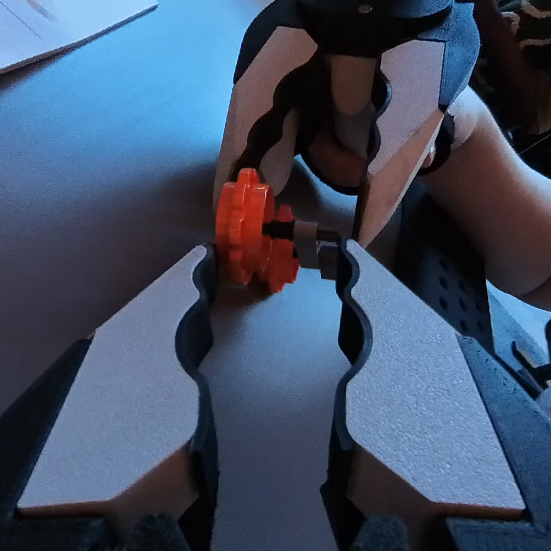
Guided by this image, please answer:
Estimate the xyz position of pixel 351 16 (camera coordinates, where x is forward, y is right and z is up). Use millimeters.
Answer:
(196, 34, 113)

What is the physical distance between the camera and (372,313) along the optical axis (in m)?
0.099

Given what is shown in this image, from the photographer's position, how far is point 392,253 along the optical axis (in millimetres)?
321

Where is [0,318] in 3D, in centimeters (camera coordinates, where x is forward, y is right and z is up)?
(12.5, -7.7, -1.2)

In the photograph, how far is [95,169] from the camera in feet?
0.562

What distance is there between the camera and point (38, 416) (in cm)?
7.6

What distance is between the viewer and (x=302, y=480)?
0.561 feet

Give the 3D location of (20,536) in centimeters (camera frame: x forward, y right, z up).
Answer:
(5.9, -3.4, -3.5)

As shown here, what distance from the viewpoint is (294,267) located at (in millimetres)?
175

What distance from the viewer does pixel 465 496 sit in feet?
0.205

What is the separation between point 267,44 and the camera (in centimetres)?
19.8

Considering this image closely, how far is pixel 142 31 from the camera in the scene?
233mm
